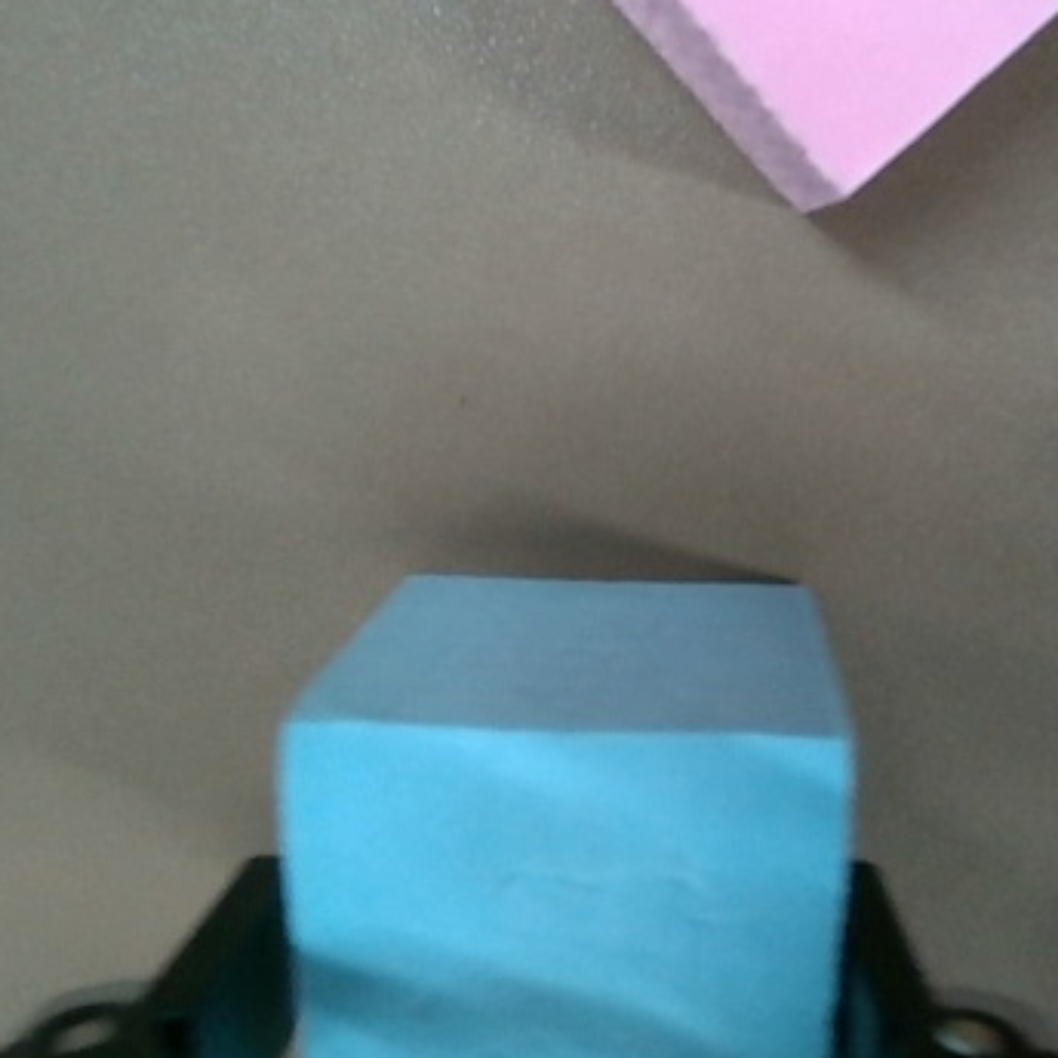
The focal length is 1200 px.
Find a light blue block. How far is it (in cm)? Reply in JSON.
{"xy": [567, 795], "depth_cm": 12.1}
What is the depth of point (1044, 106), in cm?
16.4
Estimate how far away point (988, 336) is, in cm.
17.0
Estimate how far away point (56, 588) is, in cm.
18.4
